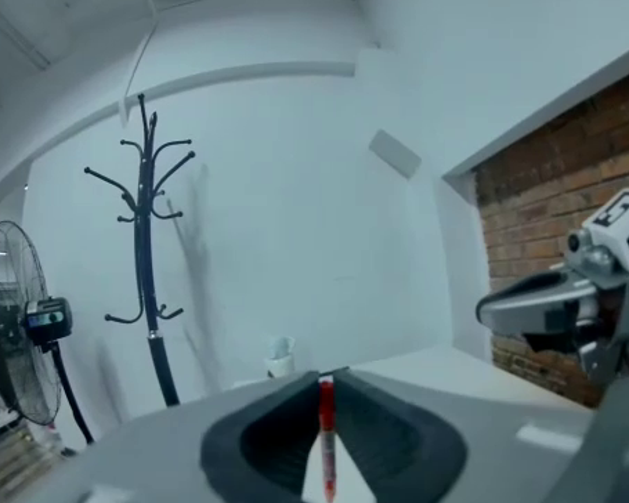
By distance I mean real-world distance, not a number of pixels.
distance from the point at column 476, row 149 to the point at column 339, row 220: 53.7 centimeters
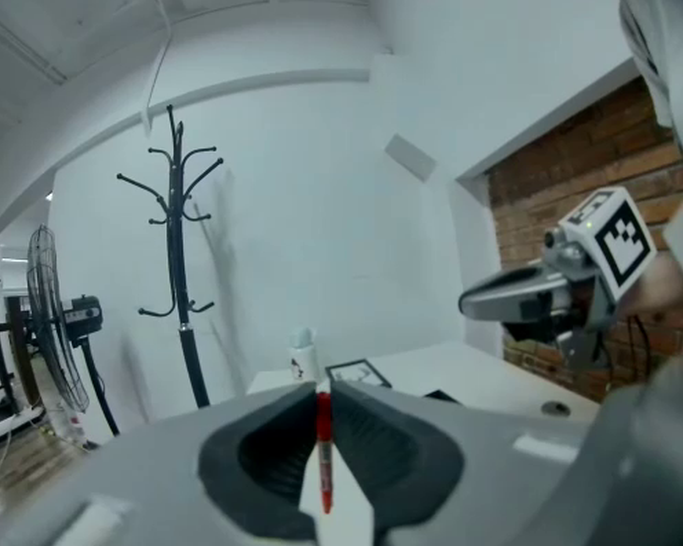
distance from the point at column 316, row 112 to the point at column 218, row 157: 50.2 centimeters
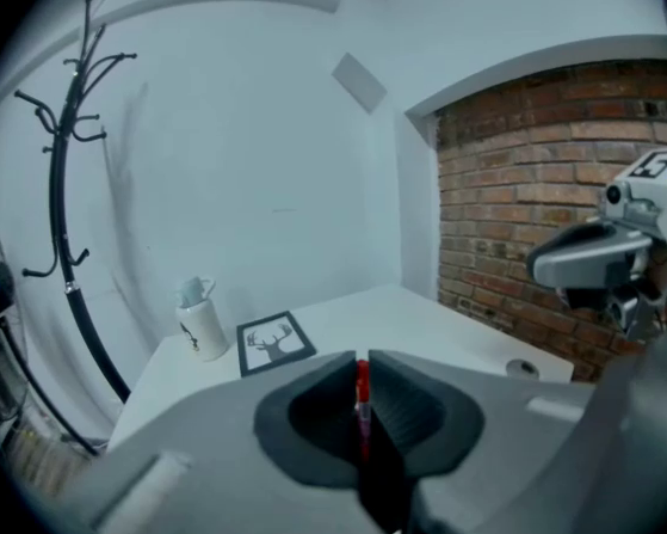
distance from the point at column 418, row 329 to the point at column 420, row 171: 55.1 centimeters
